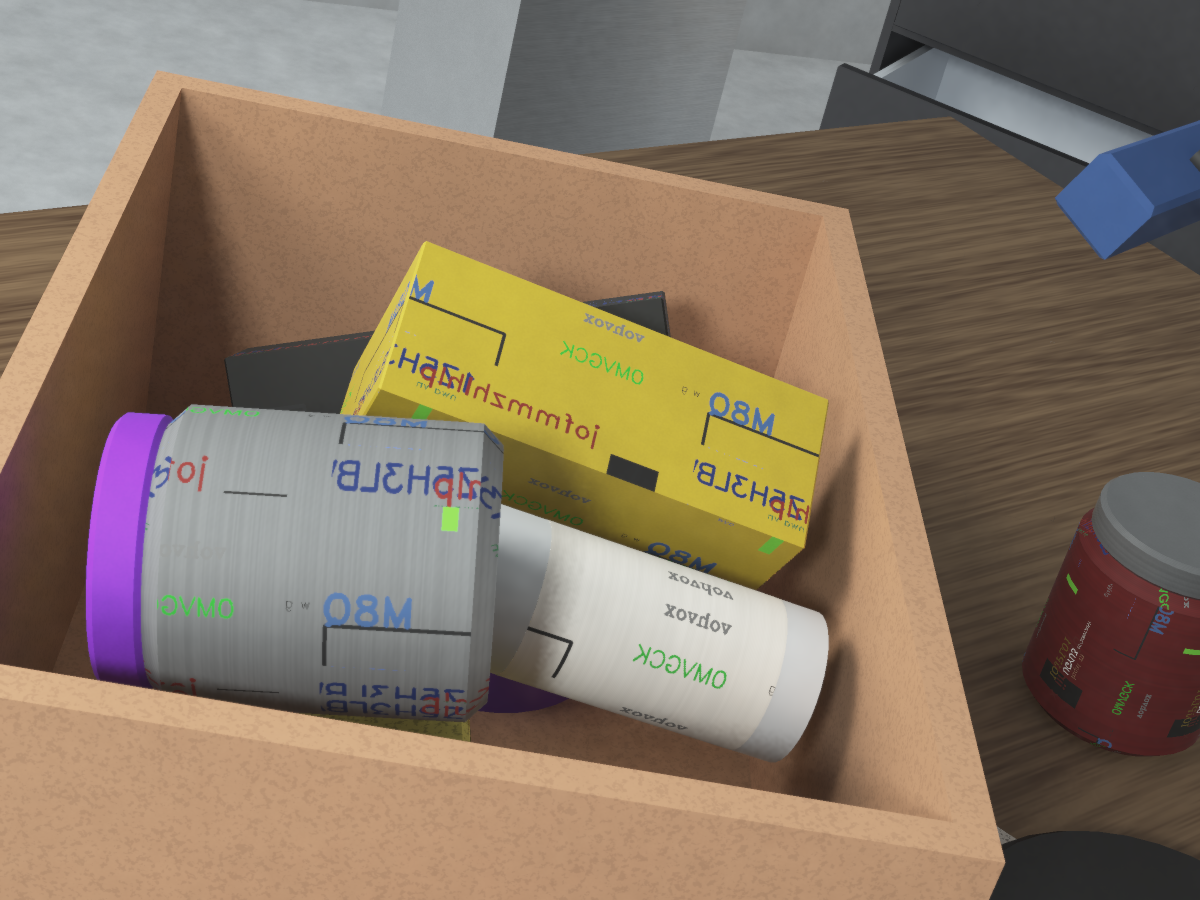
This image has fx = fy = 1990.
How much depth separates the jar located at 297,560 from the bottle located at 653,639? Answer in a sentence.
That's about 3.9 inches.
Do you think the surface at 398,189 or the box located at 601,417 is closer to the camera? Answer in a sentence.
It's the box located at 601,417.
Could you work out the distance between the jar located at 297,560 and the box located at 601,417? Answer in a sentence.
I get 6.5 inches.
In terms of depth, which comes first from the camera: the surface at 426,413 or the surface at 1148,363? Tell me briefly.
The surface at 426,413, by the look of it.
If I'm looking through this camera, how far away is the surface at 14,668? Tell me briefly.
Somewhere near 19.9 inches.
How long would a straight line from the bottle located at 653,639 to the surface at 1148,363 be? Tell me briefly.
Estimated: 25.8 inches.
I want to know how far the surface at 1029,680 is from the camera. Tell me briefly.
Maybe 34.7 inches.
